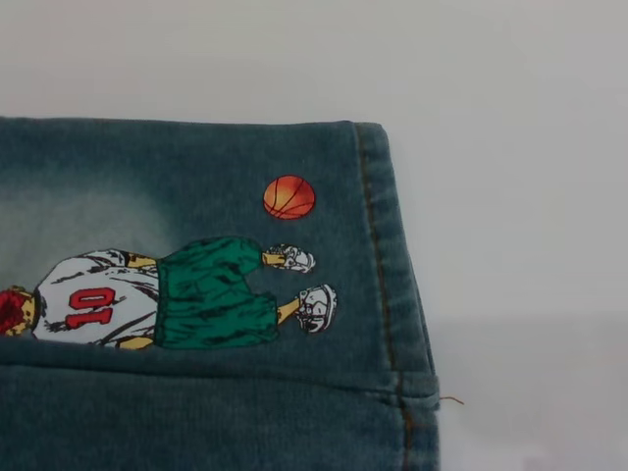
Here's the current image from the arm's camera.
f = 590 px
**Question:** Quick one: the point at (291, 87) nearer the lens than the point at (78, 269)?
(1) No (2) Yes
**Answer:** 1

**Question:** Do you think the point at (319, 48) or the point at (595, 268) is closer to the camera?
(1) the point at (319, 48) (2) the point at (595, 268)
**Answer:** 2

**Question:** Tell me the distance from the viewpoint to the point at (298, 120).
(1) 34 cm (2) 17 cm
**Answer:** 1

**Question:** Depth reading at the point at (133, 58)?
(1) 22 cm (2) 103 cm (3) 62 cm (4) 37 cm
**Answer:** 4

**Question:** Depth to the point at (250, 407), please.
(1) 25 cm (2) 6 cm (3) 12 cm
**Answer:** 1

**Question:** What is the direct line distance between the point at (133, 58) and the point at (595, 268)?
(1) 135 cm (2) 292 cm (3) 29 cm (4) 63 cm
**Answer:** 3

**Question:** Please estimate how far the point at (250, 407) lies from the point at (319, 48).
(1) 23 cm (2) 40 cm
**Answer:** 1

